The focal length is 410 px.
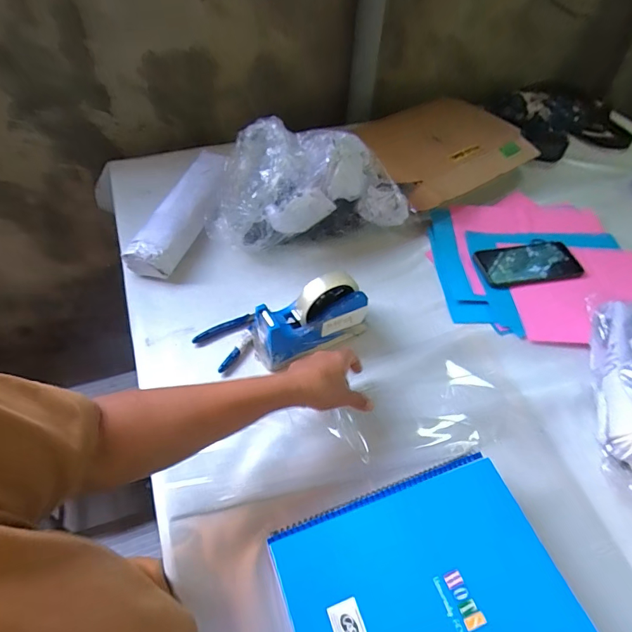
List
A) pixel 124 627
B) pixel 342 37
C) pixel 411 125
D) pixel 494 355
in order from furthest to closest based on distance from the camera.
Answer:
1. pixel 342 37
2. pixel 411 125
3. pixel 494 355
4. pixel 124 627

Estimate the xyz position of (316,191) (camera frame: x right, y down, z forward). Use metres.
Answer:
(0.001, -0.189, 0.631)

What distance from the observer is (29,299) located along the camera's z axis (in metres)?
1.160

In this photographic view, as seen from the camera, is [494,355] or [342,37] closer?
[494,355]

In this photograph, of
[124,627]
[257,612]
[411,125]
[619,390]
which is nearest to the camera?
[124,627]

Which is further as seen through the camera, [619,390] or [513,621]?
[619,390]

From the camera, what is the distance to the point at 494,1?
95.2 centimetres

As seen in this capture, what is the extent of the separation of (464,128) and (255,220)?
0.528 meters

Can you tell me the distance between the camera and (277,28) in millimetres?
893

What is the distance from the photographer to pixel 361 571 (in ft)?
1.262

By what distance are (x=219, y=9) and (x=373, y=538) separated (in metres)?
0.872

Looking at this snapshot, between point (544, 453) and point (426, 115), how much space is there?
2.340ft

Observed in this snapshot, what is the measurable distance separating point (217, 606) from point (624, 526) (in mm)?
452

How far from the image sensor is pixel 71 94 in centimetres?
82.4

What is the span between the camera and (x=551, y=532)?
0.464 meters

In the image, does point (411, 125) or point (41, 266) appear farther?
point (41, 266)

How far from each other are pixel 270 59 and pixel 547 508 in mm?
1021

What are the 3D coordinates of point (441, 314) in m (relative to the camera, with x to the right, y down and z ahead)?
(0.192, -0.002, 0.636)

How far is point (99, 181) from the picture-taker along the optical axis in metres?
0.957

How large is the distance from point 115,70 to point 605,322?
96.9cm

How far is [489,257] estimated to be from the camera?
0.719 meters

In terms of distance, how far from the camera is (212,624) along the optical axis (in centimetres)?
39.8

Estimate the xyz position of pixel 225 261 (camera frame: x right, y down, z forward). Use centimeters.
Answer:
(-14.7, -8.9, 67.2)
